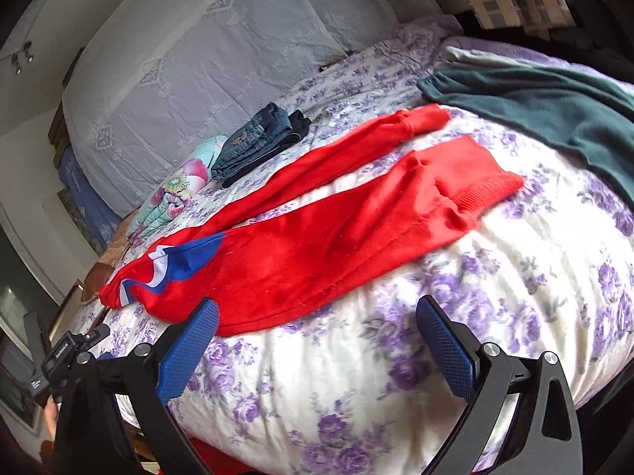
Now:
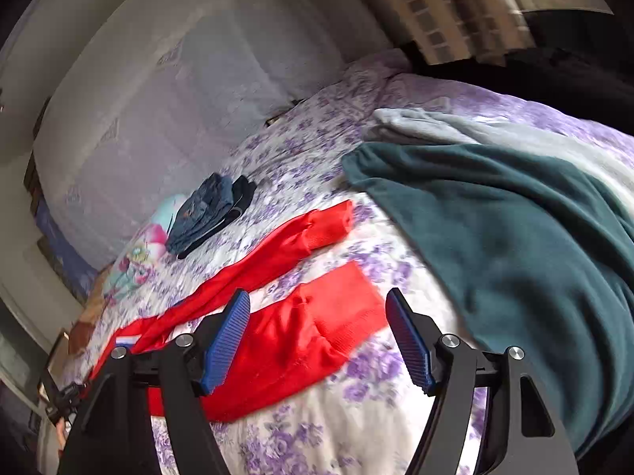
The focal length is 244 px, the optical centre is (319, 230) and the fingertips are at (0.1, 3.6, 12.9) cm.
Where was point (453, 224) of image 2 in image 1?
[537, 111]
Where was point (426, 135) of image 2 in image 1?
[500, 63]
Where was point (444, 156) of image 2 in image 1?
[518, 74]
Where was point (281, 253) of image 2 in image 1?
[380, 134]
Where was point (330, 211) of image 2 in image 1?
[422, 109]
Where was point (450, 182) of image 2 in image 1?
[526, 90]
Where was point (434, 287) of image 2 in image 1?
[539, 142]
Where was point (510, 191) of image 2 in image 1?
[575, 91]
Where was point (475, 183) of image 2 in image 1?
[548, 89]
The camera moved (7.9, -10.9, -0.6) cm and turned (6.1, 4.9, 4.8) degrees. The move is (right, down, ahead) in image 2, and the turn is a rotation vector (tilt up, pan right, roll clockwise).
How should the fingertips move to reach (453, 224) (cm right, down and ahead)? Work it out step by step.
Same point in image 1: (537, 111)
Lens distortion: too large to triangulate
Depth ≈ 17.4 cm
Right of the camera ≈ 10.7 cm
Down from the camera ≈ -0.5 cm
From the fingertips = (right, down, depth) - fingertips = (10.7, -0.5, 17.4) - (0.1, 3.6, 12.9) = (10.6, -4.1, 4.5) cm
Between the fingers? no
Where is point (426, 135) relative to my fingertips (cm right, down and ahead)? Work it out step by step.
Same point in image 1: (500, 63)
Lens distortion: too large to triangulate
Depth ≈ 24.5 cm
Right of the camera ≈ 12.3 cm
Down from the camera ≈ -10.8 cm
From the fingertips = (right, down, depth) - fingertips = (12.3, -10.8, 24.5) - (0.1, 3.6, 12.9) = (12.2, -14.4, 11.6) cm
Between the fingers? no
